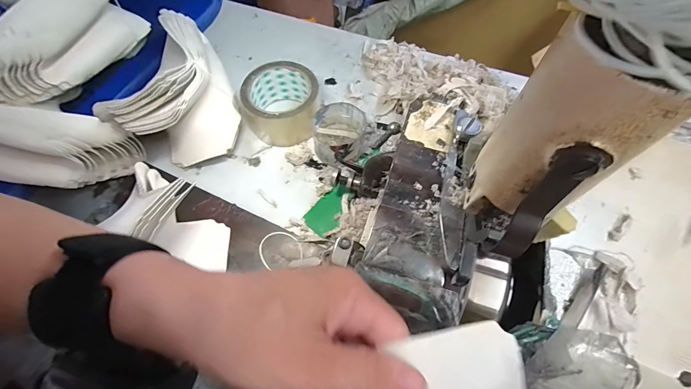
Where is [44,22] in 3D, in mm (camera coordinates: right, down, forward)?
(-329, -188, 349)

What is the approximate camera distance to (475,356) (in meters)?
0.156

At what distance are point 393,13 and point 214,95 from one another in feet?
1.902

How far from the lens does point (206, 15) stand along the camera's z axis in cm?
53.8

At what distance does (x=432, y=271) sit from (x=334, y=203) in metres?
0.197

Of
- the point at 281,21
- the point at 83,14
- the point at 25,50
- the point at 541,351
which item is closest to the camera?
the point at 541,351

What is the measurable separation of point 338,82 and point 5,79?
0.390 meters

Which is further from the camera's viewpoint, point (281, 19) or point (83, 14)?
point (281, 19)

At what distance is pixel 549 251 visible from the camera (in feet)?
0.784

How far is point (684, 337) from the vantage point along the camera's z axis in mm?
215

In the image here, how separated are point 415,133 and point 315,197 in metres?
0.172

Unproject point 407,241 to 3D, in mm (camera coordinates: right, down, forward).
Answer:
(46, 35, 240)

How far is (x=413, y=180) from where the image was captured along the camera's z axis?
0.267 meters

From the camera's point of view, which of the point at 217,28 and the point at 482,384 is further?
the point at 217,28

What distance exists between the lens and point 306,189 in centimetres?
41.9

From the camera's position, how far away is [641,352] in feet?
0.687

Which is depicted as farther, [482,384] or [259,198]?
[259,198]

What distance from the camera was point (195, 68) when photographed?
1.176 feet

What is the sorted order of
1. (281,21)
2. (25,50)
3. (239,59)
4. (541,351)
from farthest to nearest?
(281,21) → (239,59) → (25,50) → (541,351)

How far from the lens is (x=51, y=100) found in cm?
40.1

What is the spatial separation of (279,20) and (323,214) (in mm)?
392

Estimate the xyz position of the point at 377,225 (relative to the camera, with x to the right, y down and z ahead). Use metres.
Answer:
(0.024, 0.024, 0.245)

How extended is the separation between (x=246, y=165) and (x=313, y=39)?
0.273 meters
